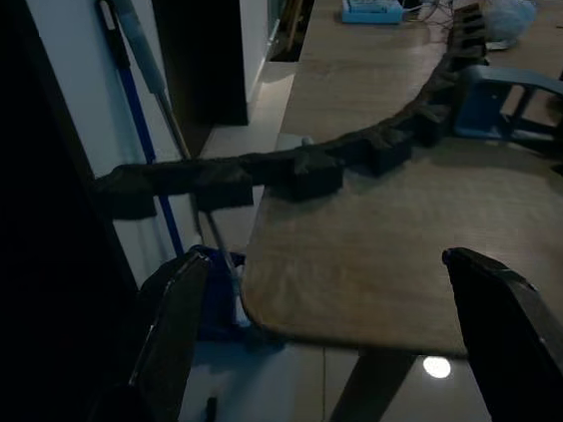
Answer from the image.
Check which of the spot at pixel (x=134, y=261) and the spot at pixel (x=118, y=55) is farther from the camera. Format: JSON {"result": "spot at pixel (x=134, y=261)"}
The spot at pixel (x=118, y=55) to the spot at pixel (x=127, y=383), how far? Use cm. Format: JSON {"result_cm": 69.3}
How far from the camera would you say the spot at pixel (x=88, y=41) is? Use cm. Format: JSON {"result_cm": 60.0}
